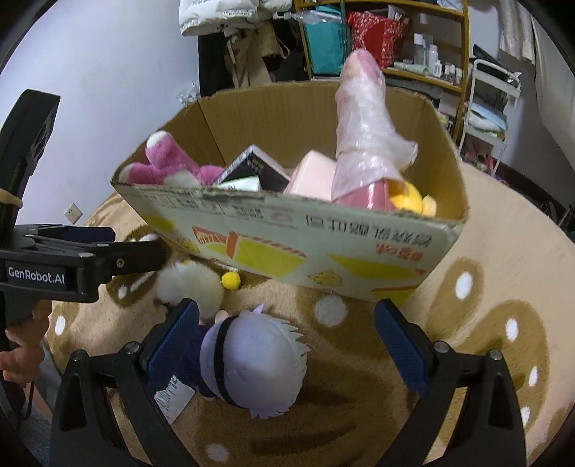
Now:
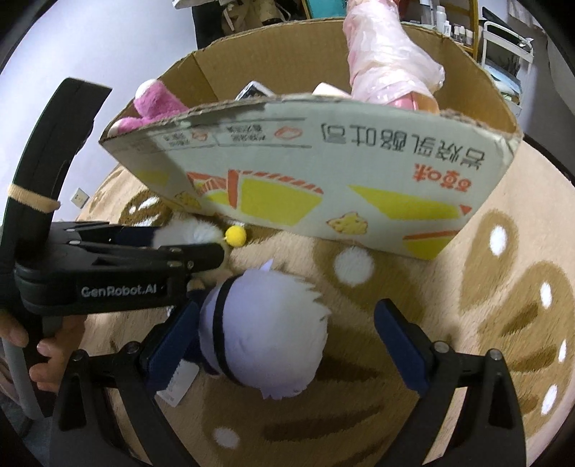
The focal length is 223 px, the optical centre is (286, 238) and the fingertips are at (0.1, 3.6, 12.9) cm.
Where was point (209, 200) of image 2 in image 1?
[208, 249]
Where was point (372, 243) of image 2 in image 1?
[346, 292]
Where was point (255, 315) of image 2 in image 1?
[249, 348]
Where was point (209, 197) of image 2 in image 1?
[209, 246]
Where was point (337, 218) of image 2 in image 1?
[317, 274]
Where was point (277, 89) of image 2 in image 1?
[273, 147]
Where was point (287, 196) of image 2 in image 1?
[277, 256]
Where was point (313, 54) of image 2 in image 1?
[307, 116]
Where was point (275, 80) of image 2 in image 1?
[271, 136]
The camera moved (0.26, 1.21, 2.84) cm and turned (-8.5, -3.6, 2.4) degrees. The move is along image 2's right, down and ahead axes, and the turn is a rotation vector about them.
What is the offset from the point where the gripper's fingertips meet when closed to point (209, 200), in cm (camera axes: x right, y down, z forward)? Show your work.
In image 1: (208, 249)
Lens distortion: too large to triangulate
Depth ≈ 15.5 cm
Right of the camera ≈ -5.6 cm
Down from the camera ≈ -2.8 cm
From the fingertips = (right, down, depth) - fingertips = (-5.6, -2.8, 15.5) - (0.1, 3.6, 12.9) = (-5.7, -6.4, 2.6) cm
Between the fingers? no
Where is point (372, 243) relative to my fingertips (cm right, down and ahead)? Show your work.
In image 1: (346, 292)
Lens distortion: too large to triangulate
Depth ≈ 13.3 cm
Right of the camera ≈ 5.5 cm
Down from the camera ≈ 0.3 cm
From the fingertips = (right, down, depth) - fingertips = (5.5, 0.3, 13.3) - (0.1, 3.6, 12.9) = (5.4, -3.3, 0.4) cm
Between the fingers? no
